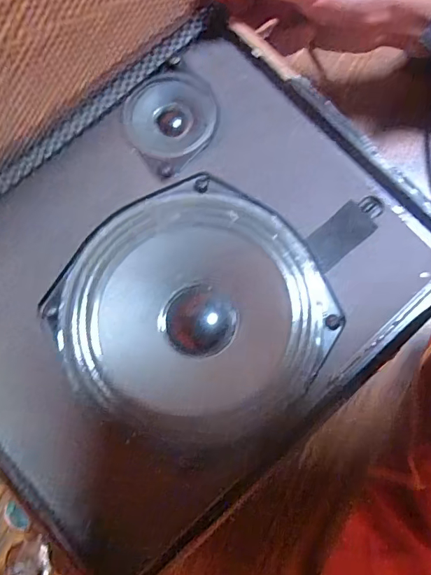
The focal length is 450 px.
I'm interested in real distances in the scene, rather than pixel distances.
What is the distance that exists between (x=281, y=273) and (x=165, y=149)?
3.64 inches

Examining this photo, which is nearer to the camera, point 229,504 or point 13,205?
point 229,504

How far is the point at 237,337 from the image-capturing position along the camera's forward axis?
229mm

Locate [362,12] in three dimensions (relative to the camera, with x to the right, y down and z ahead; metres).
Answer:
(0.084, -0.152, 0.244)

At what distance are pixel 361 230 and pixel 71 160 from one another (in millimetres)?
156

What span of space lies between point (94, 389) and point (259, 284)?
0.09m

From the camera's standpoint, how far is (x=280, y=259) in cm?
22.6

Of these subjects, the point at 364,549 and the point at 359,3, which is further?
the point at 364,549

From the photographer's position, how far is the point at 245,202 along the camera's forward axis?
0.770 feet

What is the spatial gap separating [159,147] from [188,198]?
0.04m

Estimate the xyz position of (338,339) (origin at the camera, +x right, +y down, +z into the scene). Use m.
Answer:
(0.063, 0.026, 0.212)

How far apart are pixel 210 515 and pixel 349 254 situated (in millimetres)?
138

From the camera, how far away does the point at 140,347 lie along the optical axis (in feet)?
0.77

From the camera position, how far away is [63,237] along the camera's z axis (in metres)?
0.24

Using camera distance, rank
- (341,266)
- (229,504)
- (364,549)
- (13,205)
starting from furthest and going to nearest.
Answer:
(364,549) > (13,205) > (341,266) > (229,504)

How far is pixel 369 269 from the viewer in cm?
21.9

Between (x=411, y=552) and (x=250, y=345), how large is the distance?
1.081 feet

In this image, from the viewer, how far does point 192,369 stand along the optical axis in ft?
0.76

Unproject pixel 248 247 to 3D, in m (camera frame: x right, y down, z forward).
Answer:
(0.020, -0.020, 0.232)

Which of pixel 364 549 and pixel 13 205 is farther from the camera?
pixel 364 549

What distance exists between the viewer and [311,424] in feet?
0.67

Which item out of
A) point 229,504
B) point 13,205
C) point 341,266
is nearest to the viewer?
point 229,504

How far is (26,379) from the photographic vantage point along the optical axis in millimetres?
227
